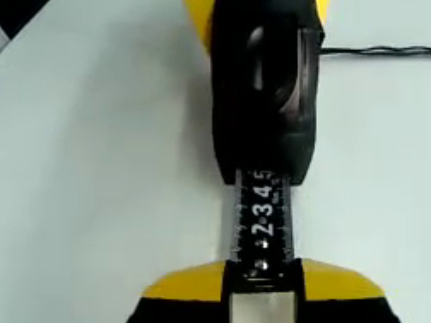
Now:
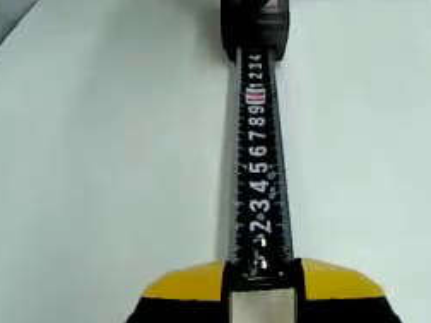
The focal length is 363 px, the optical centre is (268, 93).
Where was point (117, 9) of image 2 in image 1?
[91, 74]
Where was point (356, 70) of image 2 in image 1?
[399, 196]
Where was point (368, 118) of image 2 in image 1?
[414, 279]
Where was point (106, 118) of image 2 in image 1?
[67, 263]
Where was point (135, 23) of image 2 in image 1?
[111, 100]
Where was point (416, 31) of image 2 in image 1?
out of view
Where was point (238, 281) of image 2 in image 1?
on the gripper
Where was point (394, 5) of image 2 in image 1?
out of view
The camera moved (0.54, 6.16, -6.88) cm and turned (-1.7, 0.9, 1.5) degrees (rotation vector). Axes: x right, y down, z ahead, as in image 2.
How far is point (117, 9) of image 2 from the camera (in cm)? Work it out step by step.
Match in image 1: (91, 74)
Lens distortion: too large to triangulate
Estimated depth ≈ 31.6 cm
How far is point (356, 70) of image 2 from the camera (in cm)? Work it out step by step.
Match in image 1: (399, 196)
Lens distortion: too large to triangulate
Estimated depth ≈ 24.3 cm
